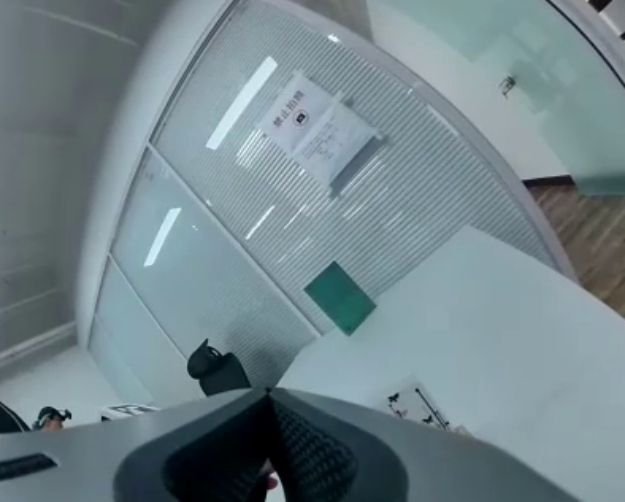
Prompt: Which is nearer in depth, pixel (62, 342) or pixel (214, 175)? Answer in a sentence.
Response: Pixel (214, 175) is closer to the camera.

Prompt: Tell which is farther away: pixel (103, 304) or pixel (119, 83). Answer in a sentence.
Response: I think pixel (103, 304).

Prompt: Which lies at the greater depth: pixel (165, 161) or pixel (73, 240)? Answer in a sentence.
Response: The farther one is pixel (73, 240).

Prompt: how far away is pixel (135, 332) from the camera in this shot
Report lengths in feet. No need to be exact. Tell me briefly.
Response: Looks like 6 feet.

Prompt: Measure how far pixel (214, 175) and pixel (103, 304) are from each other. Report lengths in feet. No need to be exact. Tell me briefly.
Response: Somewhere around 7 feet.

